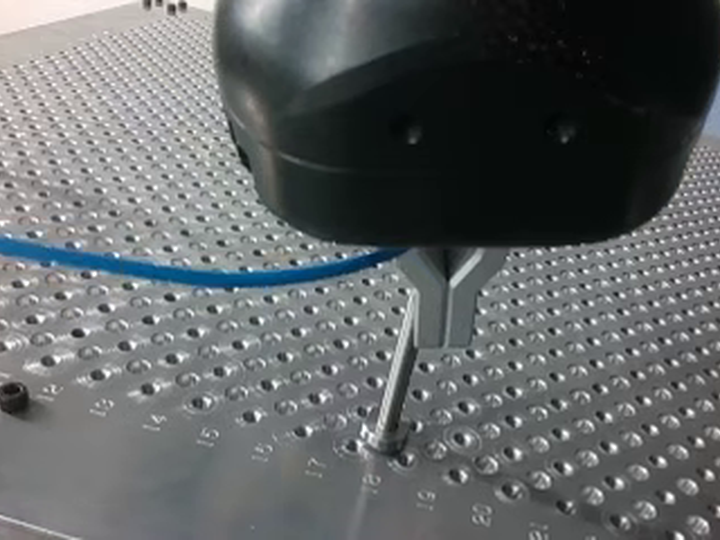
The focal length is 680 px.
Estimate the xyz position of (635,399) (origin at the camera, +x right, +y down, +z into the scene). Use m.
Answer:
(0.127, 0.060, 0.310)

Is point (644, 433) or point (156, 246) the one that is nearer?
point (644, 433)

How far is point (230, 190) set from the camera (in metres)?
0.43

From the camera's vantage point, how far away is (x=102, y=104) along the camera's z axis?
0.51m

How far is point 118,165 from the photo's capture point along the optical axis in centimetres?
42.7

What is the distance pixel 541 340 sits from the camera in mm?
343

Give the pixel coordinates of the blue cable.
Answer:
(129,266)

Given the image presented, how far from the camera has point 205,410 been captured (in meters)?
0.26

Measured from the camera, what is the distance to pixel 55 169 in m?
0.41

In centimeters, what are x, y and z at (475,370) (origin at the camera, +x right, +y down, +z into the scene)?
(5.3, 4.6, 30.8)

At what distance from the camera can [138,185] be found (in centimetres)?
40.8

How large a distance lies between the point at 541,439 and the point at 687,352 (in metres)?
0.13

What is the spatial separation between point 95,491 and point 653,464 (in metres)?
0.21

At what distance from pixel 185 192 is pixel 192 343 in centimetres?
14.9

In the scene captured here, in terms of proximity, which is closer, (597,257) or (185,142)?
(597,257)

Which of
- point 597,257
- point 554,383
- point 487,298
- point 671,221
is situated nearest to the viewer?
point 554,383

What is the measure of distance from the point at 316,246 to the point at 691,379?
0.21 meters

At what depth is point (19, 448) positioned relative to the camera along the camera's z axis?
0.23 metres
